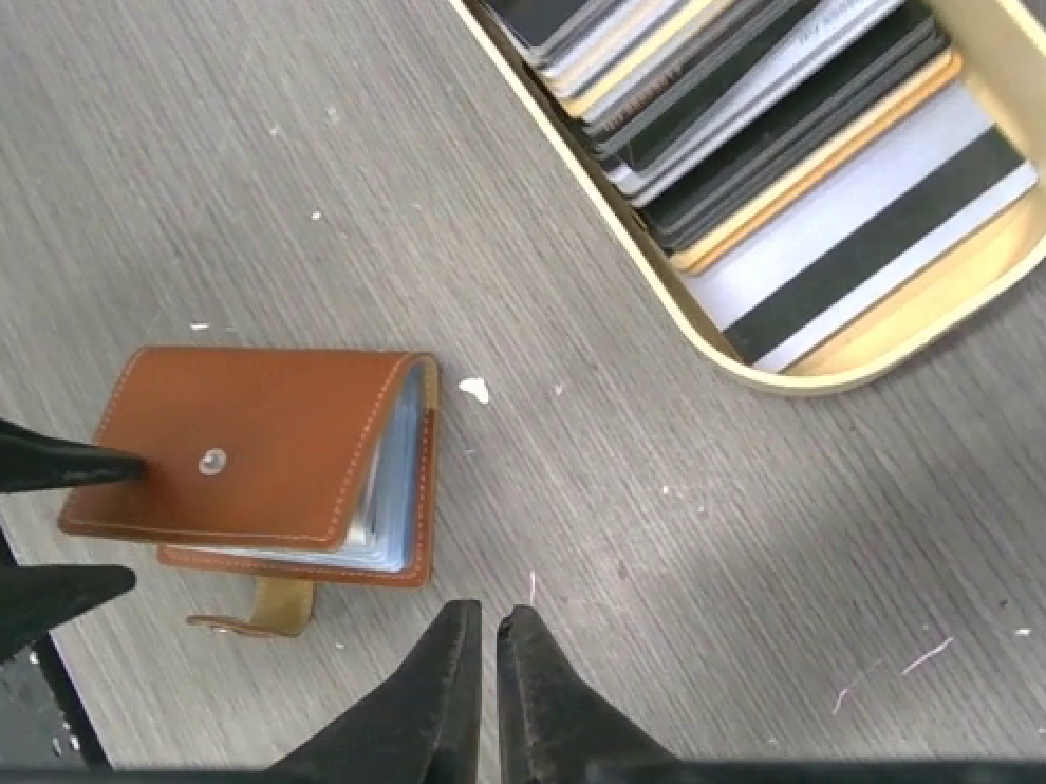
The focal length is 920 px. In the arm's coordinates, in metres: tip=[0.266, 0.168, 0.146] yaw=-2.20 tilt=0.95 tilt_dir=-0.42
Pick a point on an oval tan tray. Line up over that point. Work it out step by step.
Oval tan tray: at (1019, 79)
Going straight down, the gripper lands at: (611, 591)
Offset right in the image ~ 0.106 m
Offset up in the image ~ 0.126 m
Image right, in the arm's axes = (cos(yaw), sin(yaw)) = (cos(-2.20), sin(-2.20)) = (-0.589, -0.808)
Image up, in the arm's axes = (-sin(yaw), cos(yaw)) = (0.808, -0.589)
Move = offset right * image right + offset up * image up = 0.106 * (-0.589, -0.808) + 0.126 * (0.808, -0.589) = (0.039, -0.160) m
New position = tip + move = (0.266, 0.168) + (0.039, -0.160) = (0.305, 0.008) m
Length of the move = sqrt(0.039**2 + (-0.160)**2) = 0.165 m
Lined up before the move (within 0.02 m)? 0.165 >= 0.02, so no
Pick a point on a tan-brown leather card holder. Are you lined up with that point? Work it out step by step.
Tan-brown leather card holder: at (254, 423)
Going straight down, the gripper lands at: (611, 591)
Offset right in the image ~ -0.099 m
Offset up in the image ~ 0.050 m
Image right, in the arm's axes = (cos(yaw), sin(yaw)) = (cos(-2.20), sin(-2.20)) = (-0.589, -0.808)
Image up, in the arm's axes = (-sin(yaw), cos(yaw)) = (0.808, -0.589)
Move = offset right * image right + offset up * image up = -0.099 * (-0.589, -0.808) + 0.050 * (0.808, -0.589) = (0.099, 0.051) m
New position = tip + move = (0.266, 0.168) + (0.099, 0.051) = (0.365, 0.219) m
Length of the move = sqrt(0.099**2 + 0.051**2) = 0.111 m
Lined up (within 0.02 m)? 0.111 >= 0.02, so no
